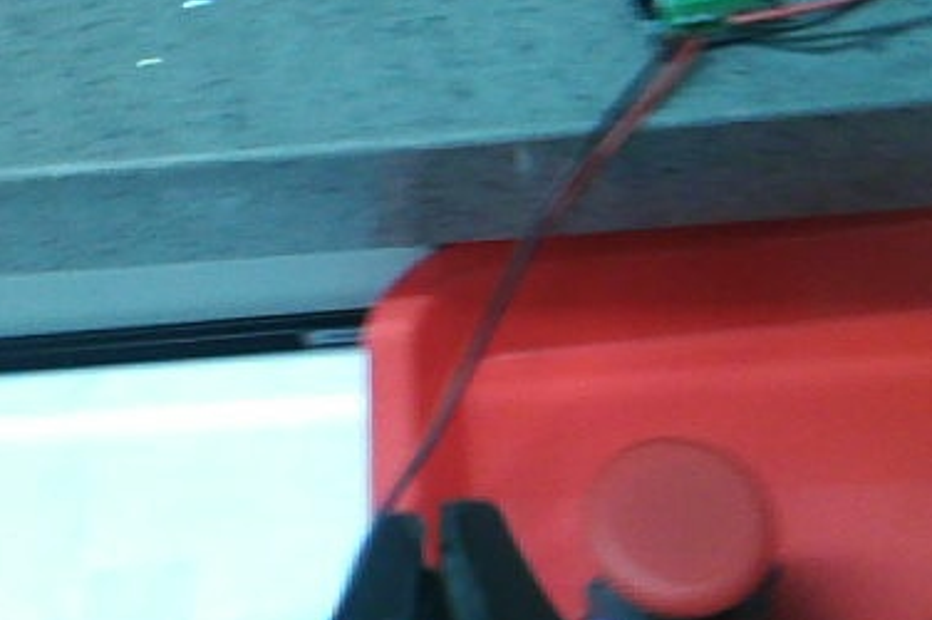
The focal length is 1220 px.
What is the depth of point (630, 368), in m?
0.354
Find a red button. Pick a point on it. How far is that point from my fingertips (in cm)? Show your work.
Where the fingertips would meet: pixel (457, 606), depth ≈ 11.7 cm
Red button: pixel (677, 517), depth ≈ 24.5 cm
Ahead = object depth - fingertip depth = 24.5 - 11.7 = 12.8 cm
Right of the fingertips ≈ 4.7 cm
Down from the fingertips ≈ 1.7 cm
Straight-line distance = sqrt(ahead^2 + right^2 + down^2) = sqrt(12.8^2 + 4.7^2 + 1.7^2) = 13.7 cm
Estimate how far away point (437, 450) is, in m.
0.327
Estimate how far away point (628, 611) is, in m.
0.268
